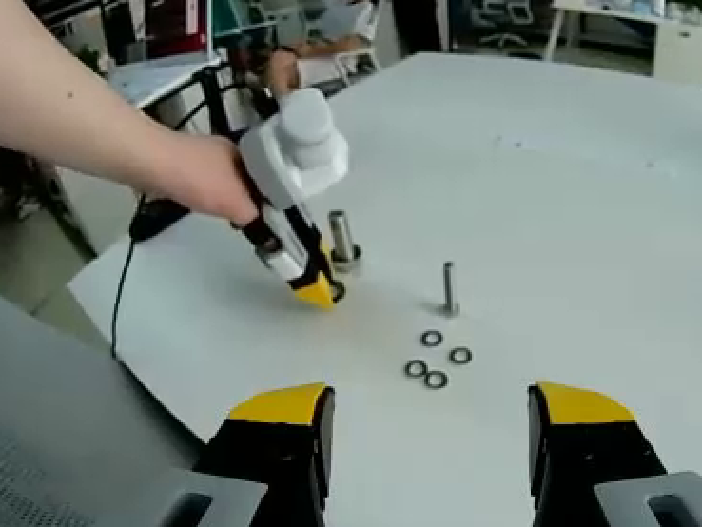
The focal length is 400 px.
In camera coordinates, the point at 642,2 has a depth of 186.3 cm.
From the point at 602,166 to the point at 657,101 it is 39.9 cm.
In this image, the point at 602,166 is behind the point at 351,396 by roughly 17.7 cm.
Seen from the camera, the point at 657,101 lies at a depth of 64.1 cm.
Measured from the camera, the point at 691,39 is 157.2 cm away.
